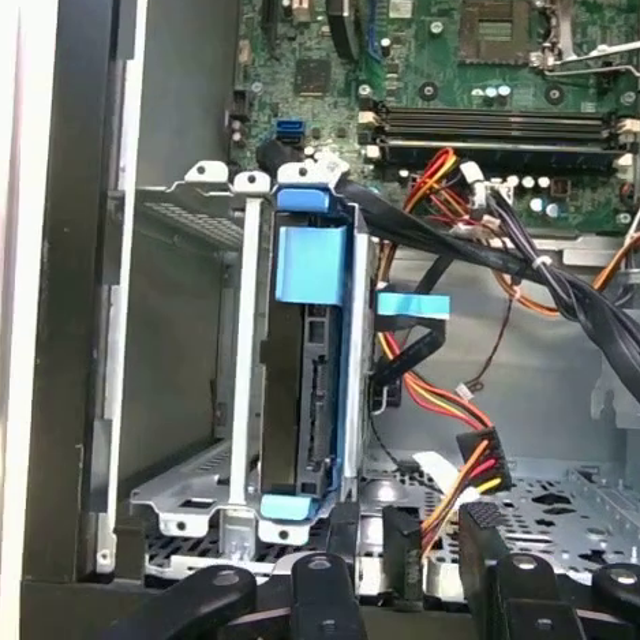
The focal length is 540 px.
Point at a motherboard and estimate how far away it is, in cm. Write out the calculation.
Location: (382, 77)
Edges: (236, 88), (636, 116)
Size in the image = √((636 − 236)² + (116 − 88)²) = 401 px
Physical size ≈ 23.8 cm
Depth = focal length × physical size / size in the image = 540 × 23.8 / 401 = 32.0 cm
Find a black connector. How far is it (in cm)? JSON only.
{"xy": [467, 441], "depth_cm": 20.5}
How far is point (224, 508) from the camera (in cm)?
18.8
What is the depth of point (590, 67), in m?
0.317
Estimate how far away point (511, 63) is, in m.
0.320
